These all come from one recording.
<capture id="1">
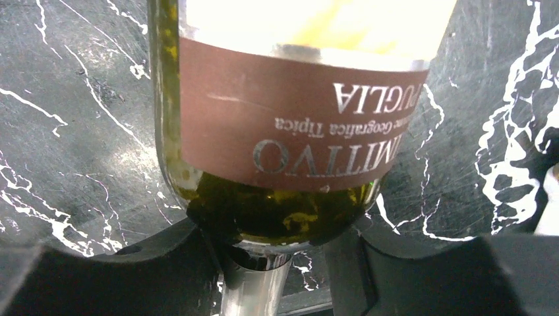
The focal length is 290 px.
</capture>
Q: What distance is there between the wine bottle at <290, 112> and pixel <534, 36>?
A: approx. 11.5 cm
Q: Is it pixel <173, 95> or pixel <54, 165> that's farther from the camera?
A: pixel <54, 165>
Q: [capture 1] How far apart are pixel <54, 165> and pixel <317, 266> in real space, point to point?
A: approx. 15.8 cm
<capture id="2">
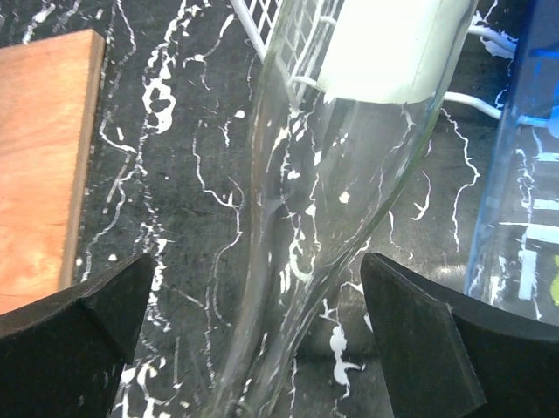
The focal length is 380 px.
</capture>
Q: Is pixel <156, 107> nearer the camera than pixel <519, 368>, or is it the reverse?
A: pixel <519, 368>
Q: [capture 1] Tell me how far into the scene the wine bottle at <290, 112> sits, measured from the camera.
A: approx. 6.6 cm
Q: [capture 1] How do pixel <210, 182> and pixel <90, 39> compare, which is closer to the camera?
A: pixel <210, 182>
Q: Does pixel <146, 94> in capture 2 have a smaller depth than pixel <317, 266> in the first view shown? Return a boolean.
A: false
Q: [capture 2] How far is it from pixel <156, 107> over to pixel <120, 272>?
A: approx. 17.9 cm
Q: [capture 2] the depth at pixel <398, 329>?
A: approx. 11.2 cm
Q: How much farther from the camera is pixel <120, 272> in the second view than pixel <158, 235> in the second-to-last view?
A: 2.9 cm
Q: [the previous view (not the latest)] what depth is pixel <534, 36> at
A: approx. 11.2 cm
